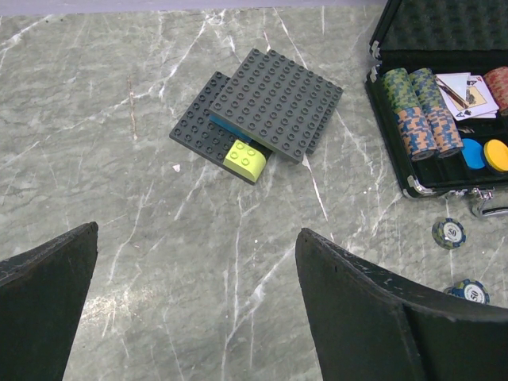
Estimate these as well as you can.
**Question:** the depth at the yellow-green brick? Roughly is fine.
**Answer:** approx. 42 cm

**Question:** Figure out whether the yellow-green brick lies left or right of the hand.
**Answer:** right

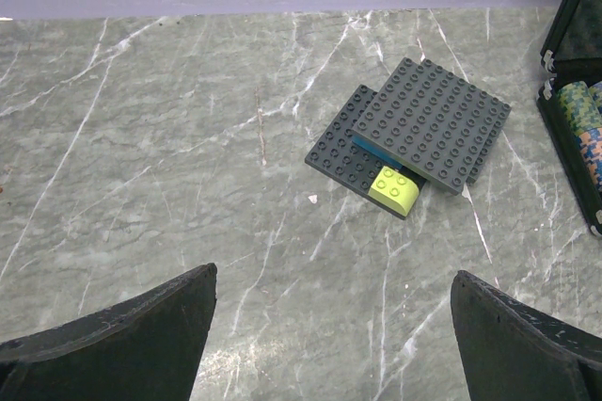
**Question:** the depth at the yellow-green brick? Roughly is fine.
**Answer:** approx. 43 cm

**Question:** Figure out whether the yellow-green brick lies left or right of the hand.
**Answer:** right

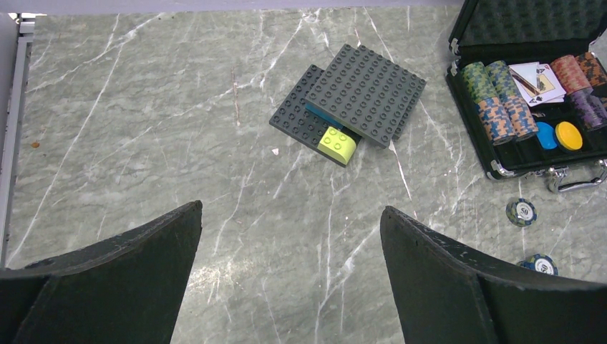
**Question:** the depth at the yellow-green brick? Roughly is fine.
**Answer:** approx. 43 cm

**Question:** Figure out whether the yellow-green brick lies left or right of the hand.
**Answer:** right

